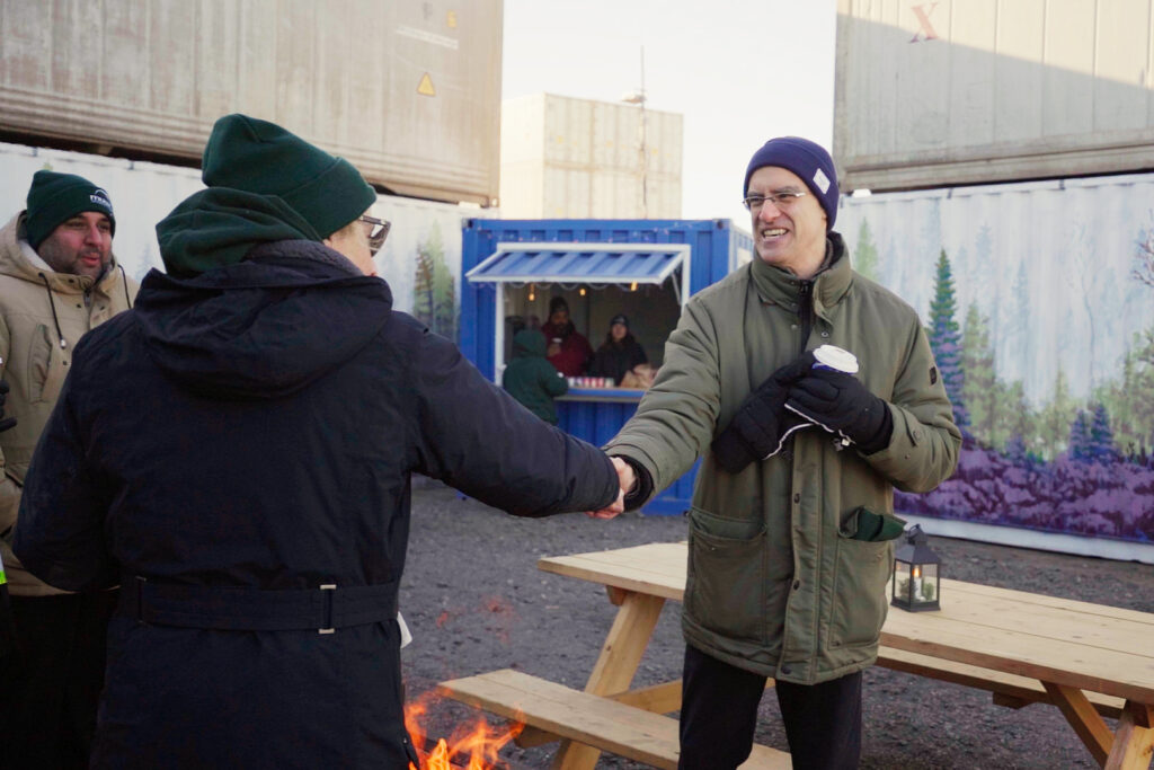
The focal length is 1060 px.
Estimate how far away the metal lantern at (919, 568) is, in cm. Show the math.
Endpoints: (917, 524), (915, 612)
Physical size ≈ 31.2 cm
Size in the image = sqrt((917 - 915)^2 + (612 - 524)^2) = 88 px
Depth = focal length * physical size / size in the image = 1060 * 31.2 / 88 = 375.8 cm
